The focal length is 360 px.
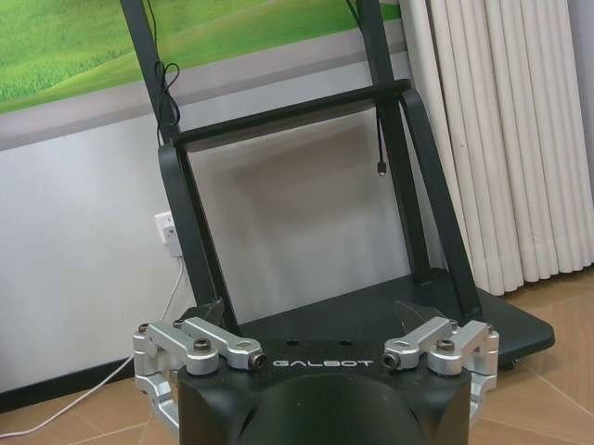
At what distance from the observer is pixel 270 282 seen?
3.428ft

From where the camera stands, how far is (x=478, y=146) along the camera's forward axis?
88.8 cm

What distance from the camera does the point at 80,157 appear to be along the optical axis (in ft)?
3.073

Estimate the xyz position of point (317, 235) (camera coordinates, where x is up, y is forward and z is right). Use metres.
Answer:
(-0.025, 1.038, 0.070)

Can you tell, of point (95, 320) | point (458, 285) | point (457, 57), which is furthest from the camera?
point (95, 320)

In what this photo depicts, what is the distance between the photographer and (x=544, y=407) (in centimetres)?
61.0

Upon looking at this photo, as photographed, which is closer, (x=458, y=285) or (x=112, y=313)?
(x=458, y=285)

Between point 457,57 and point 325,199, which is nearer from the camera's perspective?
point 457,57

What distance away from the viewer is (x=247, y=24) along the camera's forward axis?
3.028ft

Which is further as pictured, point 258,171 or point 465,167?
point 258,171

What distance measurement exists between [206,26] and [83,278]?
0.747 m

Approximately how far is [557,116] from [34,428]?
1.527m

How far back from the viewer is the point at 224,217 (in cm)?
100.1

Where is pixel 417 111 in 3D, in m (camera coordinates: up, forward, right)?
(0.242, 0.761, 0.261)

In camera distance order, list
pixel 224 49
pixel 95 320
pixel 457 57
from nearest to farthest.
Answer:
pixel 457 57 < pixel 224 49 < pixel 95 320

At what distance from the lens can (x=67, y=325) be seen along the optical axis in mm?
1008

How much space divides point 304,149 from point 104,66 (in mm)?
551

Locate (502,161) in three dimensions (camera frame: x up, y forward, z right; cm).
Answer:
(16.3, 90.5, 52.6)

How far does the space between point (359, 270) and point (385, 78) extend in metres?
0.527

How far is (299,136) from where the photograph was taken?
3.236 ft

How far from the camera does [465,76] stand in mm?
858

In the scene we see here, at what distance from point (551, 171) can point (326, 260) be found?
62.7cm

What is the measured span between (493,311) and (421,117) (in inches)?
17.26
